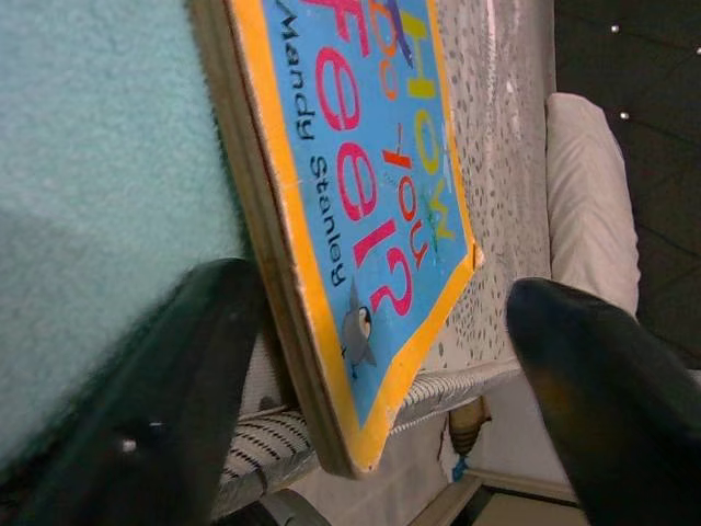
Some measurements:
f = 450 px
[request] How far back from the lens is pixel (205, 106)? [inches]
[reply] About 3.7 in from the camera.
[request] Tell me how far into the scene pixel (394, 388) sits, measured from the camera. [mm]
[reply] Looks like 131 mm.
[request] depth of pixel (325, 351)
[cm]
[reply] I'd say 9.8 cm.
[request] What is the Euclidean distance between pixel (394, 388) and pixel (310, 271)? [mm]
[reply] ~54 mm
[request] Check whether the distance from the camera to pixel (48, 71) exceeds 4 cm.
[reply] yep
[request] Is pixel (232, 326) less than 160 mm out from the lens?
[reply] yep
